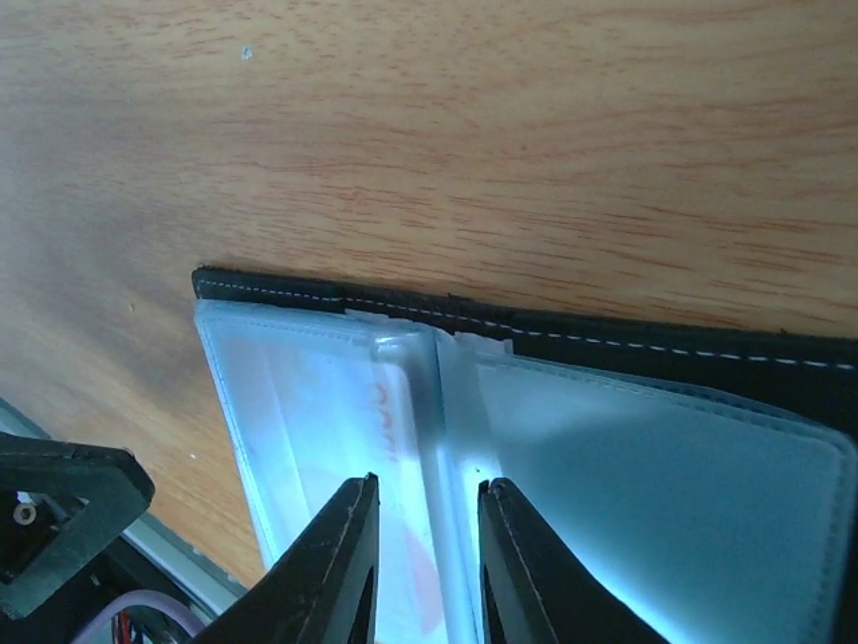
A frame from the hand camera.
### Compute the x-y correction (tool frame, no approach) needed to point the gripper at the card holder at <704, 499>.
0.040 m right, 0.015 m up

